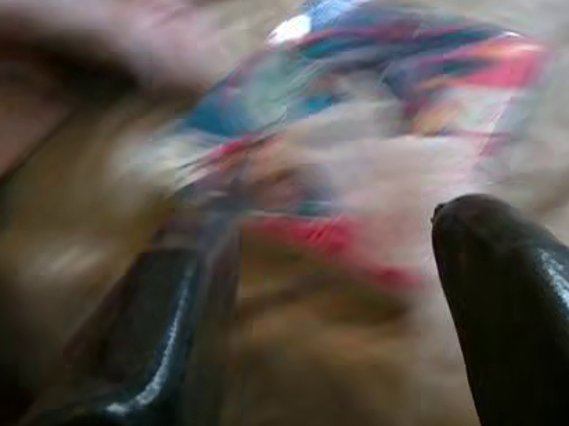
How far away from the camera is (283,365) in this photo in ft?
0.846

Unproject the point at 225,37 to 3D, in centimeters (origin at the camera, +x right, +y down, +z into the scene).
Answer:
(-4.2, -12.5, 41.2)

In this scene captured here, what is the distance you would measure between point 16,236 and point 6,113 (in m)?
0.071

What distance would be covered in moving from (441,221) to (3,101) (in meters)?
0.311

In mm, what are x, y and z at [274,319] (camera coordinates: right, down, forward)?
(-5, 49, 259)

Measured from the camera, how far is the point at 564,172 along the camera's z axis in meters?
0.278

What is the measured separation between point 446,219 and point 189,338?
2.08 inches

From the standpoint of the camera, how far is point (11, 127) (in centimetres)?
33.3

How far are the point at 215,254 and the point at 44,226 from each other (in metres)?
0.279

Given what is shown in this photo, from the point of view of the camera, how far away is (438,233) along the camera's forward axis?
0.332 feet

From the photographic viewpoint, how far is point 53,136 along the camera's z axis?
1.102 ft

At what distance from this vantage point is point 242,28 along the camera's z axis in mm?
419

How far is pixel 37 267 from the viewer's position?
0.322 meters

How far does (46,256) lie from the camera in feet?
1.054

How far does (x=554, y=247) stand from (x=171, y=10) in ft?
1.266

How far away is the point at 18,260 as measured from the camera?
1.056 feet

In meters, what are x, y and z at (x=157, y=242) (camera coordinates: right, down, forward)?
(-0.017, 0.004, 0.076)
